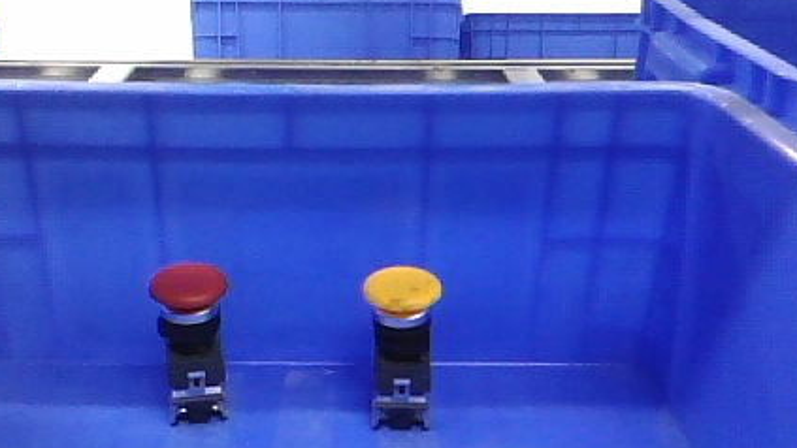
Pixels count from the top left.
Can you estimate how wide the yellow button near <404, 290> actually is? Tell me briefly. The yellow button near <404, 290>: about 37 mm.
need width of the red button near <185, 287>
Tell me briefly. Somewhere near 38 mm.
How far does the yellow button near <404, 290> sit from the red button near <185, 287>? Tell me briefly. 107 mm
